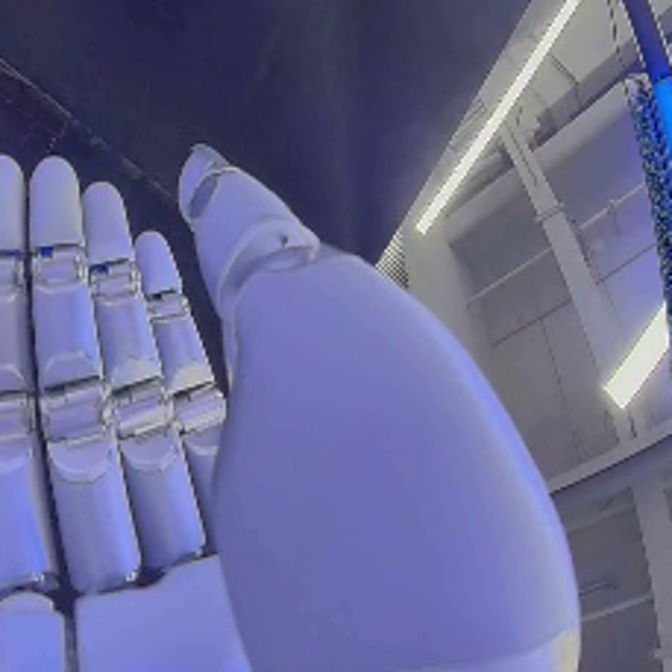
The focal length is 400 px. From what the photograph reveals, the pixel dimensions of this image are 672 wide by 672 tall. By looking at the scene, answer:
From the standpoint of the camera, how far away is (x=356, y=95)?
1093 mm

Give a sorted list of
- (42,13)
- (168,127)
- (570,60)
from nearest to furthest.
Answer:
(42,13)
(168,127)
(570,60)

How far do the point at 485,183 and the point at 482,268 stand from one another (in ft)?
1.739

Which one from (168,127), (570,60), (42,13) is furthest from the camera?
(570,60)

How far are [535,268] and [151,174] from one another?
2685 millimetres

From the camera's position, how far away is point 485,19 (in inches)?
44.64

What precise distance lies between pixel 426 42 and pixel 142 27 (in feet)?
2.733

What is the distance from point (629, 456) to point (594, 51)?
2.843 metres

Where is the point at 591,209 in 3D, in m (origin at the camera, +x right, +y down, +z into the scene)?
(1.903, -0.710, 2.573)

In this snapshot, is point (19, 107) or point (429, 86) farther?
point (429, 86)

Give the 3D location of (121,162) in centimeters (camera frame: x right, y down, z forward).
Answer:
(-54.0, -35.6, 87.4)

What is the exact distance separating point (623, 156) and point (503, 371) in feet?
5.246

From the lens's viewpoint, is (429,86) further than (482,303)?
No

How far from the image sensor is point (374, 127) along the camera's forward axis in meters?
1.192

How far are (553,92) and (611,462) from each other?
2492mm

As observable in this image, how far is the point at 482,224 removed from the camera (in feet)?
9.782

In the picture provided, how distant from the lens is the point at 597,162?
8.561 ft

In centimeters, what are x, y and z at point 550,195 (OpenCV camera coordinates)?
(145.6, -73.1, 241.8)

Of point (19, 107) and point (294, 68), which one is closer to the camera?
point (19, 107)

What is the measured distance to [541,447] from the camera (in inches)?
99.13

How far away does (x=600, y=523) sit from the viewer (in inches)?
73.50

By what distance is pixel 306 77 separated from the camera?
98.9cm

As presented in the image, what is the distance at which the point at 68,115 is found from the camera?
717 millimetres
